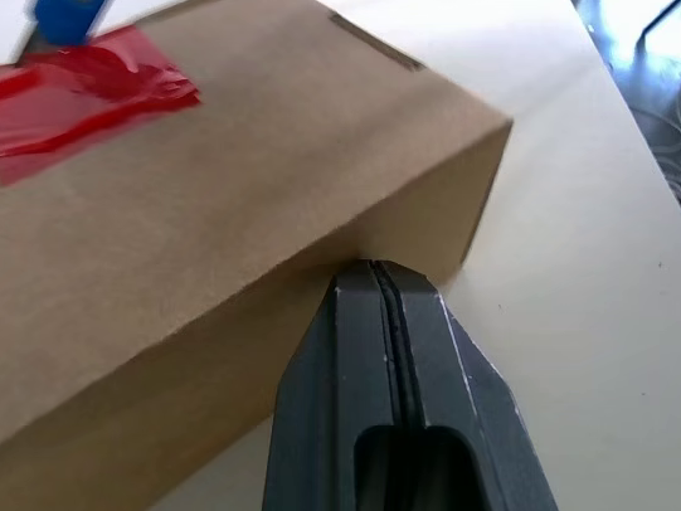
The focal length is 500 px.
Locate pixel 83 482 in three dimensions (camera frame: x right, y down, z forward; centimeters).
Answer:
(-4.3, 3.8, 8.3)

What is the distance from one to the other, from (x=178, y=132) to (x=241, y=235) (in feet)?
0.125

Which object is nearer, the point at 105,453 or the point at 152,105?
the point at 105,453

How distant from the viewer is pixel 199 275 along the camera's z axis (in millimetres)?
84

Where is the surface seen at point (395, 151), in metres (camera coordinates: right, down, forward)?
(0.011, -0.021, 0.101)

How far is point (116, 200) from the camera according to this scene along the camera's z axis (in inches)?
3.83

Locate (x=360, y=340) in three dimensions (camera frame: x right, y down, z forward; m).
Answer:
(0.003, 0.011, 0.066)

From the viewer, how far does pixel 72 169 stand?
0.103 m

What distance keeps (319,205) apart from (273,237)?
1.1cm

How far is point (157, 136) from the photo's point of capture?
0.111 m

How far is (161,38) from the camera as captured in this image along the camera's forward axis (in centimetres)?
13.8

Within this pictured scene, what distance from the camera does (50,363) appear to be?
0.235ft

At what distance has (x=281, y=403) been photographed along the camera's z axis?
6.2 centimetres

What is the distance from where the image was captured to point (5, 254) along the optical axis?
0.283ft

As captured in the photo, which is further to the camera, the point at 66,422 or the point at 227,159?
the point at 227,159

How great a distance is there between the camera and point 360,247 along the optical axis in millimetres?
98

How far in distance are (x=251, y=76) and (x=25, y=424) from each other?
0.092m

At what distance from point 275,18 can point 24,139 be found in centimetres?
7.5

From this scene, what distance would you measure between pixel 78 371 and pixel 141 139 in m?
0.059
